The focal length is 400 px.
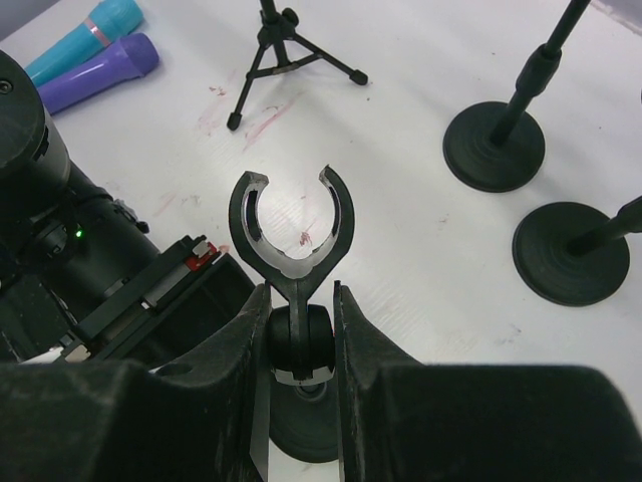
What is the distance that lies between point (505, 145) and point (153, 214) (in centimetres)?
41.1

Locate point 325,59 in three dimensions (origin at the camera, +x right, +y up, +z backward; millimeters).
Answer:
(2, 217, -464)

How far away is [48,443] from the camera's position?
0.100 ft

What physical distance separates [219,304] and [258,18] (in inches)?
18.27

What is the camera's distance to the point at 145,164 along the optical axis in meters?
0.49

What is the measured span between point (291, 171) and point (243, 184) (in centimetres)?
32.8

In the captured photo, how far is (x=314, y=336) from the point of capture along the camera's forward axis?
0.12 m

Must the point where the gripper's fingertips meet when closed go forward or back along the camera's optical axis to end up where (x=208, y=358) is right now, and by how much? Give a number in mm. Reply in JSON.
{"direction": "back", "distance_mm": 67}

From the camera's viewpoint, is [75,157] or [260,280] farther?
[75,157]

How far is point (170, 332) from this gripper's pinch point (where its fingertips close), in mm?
104

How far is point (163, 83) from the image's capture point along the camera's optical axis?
522 mm

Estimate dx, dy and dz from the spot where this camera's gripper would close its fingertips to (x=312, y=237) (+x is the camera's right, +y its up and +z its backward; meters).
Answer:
(-0.006, 0.026, -0.292)

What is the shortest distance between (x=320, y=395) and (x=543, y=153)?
35.2 cm

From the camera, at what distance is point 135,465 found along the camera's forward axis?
0.136 feet

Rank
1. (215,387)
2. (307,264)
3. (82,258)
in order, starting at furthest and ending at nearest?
1. (82,258)
2. (307,264)
3. (215,387)

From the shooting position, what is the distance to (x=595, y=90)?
0.46 metres

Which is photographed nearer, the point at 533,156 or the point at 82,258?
the point at 82,258

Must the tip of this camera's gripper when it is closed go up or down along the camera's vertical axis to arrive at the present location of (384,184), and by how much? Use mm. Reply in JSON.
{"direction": "up", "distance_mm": 87}

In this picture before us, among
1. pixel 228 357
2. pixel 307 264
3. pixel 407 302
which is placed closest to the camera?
pixel 228 357

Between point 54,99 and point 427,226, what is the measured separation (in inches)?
19.52

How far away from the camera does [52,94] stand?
49.8 centimetres

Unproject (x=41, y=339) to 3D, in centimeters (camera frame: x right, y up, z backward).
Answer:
(-31.6, -10.8, -43.7)

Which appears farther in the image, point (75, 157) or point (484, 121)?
point (75, 157)

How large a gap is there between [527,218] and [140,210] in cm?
44.0

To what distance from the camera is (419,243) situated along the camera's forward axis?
428mm

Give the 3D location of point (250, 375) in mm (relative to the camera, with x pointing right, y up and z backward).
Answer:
(-16, -29, -88)

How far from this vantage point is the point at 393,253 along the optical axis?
0.43 meters
